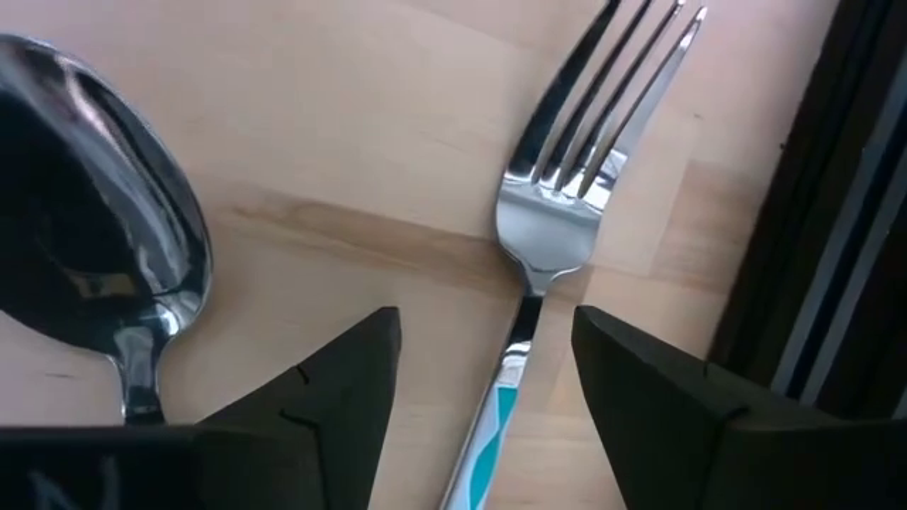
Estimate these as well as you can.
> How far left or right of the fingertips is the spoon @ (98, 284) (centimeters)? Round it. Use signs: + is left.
7
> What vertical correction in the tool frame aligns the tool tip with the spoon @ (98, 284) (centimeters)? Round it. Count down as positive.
-2
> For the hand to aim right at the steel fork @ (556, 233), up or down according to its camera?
up
